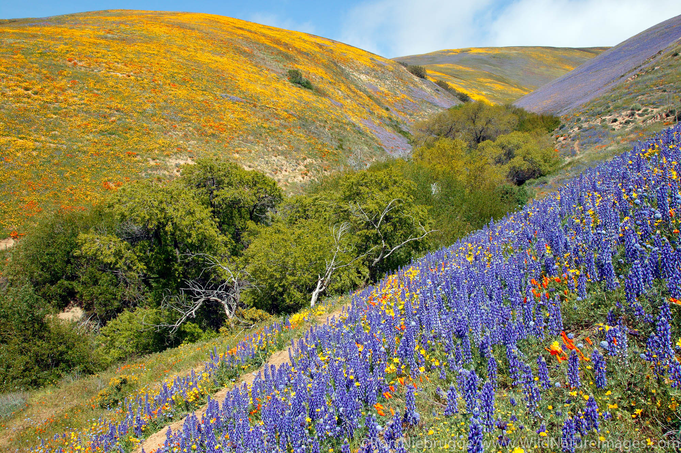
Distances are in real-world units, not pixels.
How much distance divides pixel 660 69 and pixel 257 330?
146 feet

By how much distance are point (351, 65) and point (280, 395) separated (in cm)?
7274

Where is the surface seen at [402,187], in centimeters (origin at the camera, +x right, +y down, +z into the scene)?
(380, -242, 1956)

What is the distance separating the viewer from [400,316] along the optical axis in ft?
19.9

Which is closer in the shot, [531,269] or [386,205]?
[531,269]

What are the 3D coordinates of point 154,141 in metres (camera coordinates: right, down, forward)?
(-17.17, -7.84, 29.45)

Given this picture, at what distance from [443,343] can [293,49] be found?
66.5 meters

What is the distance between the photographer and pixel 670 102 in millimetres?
24297

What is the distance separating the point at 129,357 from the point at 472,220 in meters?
21.6

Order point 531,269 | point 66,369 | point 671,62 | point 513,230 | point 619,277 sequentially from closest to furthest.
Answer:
1. point 619,277
2. point 531,269
3. point 513,230
4. point 66,369
5. point 671,62

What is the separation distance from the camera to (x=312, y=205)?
20.9m

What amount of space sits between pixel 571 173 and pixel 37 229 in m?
33.2

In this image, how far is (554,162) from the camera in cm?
2808

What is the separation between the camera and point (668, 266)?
3.42m

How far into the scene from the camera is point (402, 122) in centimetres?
5628

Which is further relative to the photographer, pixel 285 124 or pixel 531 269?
pixel 285 124

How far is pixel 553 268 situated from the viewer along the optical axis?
475 centimetres

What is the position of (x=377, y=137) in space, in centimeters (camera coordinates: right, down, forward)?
(523, -1270, 4572)

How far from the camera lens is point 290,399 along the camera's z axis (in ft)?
15.3

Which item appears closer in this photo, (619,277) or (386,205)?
(619,277)

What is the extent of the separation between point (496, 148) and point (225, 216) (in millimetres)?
26922

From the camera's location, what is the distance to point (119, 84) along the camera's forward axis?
1335 inches

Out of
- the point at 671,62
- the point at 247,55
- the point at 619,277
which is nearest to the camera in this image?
the point at 619,277
